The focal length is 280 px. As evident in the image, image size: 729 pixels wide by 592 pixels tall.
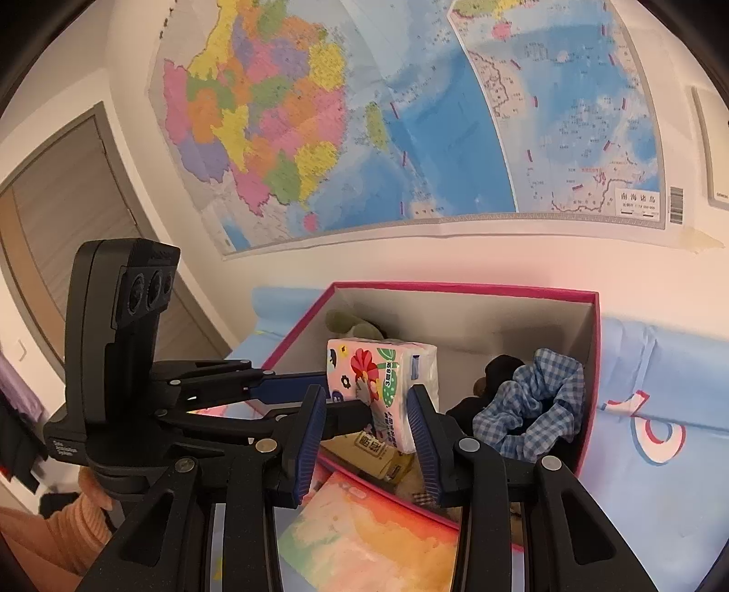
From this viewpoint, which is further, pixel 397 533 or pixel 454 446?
pixel 397 533

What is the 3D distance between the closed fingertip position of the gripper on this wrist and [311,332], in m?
0.19

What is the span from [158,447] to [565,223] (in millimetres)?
281

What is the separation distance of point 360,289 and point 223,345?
138.0cm

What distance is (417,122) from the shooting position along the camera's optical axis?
186mm

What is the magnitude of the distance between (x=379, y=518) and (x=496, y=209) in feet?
0.80

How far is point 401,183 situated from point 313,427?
225 mm

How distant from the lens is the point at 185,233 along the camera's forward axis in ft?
2.87

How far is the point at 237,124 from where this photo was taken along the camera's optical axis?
0.31 meters

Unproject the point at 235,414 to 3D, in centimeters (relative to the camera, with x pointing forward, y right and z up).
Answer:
(36.2, -19.0, -14.0)

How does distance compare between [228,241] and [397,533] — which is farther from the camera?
[228,241]

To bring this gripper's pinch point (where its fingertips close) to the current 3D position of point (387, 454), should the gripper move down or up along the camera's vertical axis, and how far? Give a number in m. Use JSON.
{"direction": "down", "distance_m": 0.063}

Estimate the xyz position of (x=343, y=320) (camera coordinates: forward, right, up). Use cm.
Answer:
(29.7, -2.4, -0.2)

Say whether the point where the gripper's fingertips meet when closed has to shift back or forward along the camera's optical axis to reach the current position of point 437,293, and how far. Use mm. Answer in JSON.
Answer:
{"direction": "forward", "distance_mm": 116}

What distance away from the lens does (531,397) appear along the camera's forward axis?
144 millimetres

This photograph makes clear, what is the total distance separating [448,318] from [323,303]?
14.0cm

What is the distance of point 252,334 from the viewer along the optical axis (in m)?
0.56

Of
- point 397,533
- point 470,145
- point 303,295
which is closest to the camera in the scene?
point 397,533

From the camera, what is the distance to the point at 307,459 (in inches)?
3.10

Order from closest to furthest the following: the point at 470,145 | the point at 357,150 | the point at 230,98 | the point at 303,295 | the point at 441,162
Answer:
the point at 470,145 → the point at 441,162 → the point at 357,150 → the point at 230,98 → the point at 303,295

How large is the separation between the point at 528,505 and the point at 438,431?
0.132 feet

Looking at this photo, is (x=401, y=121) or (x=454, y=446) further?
(x=401, y=121)

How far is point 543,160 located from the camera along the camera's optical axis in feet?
0.48

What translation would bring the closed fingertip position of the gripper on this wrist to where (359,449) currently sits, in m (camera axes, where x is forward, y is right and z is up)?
(0.070, -0.007, -0.064)

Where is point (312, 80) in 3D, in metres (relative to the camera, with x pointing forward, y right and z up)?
(0.202, -0.054, 0.238)

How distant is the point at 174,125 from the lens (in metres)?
0.43

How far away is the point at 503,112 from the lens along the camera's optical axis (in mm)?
140
